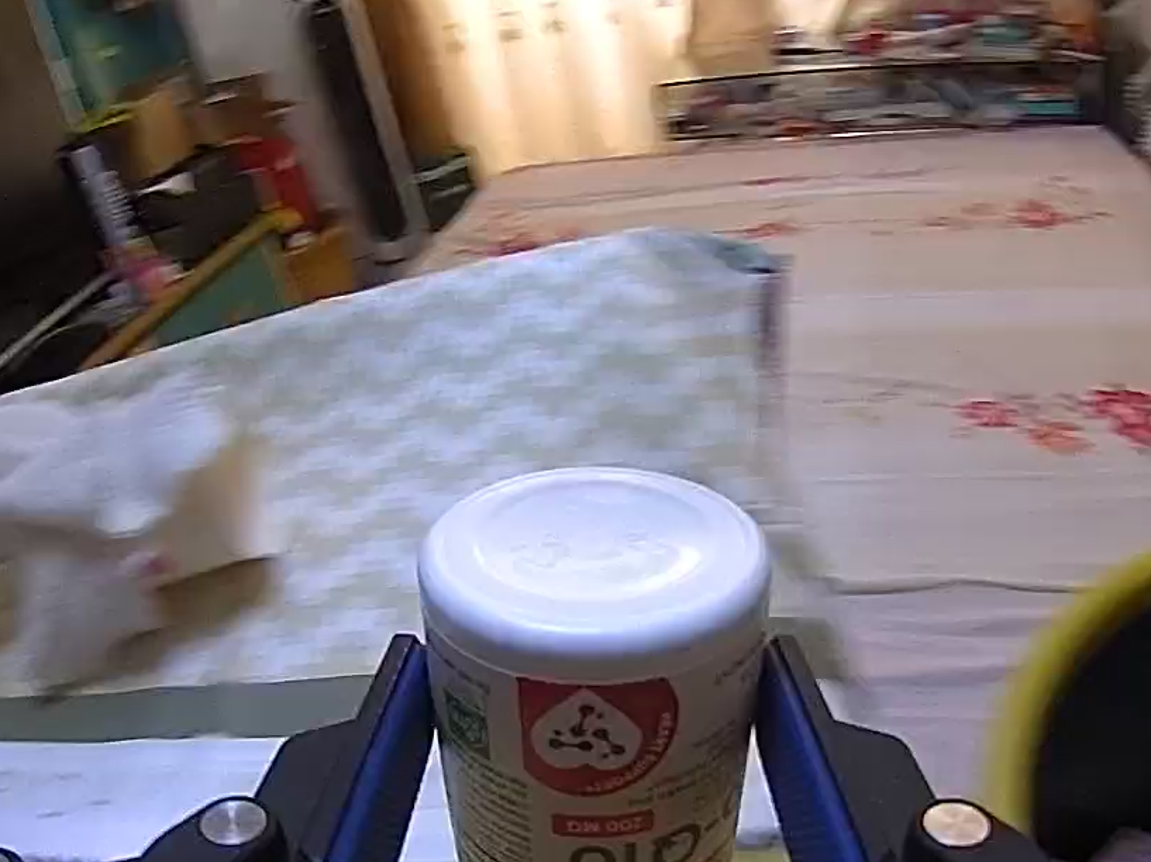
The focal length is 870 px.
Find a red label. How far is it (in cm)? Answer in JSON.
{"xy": [588, 741], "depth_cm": 10.1}
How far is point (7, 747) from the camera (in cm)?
25.2
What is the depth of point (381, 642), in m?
0.266
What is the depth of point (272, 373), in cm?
41.4
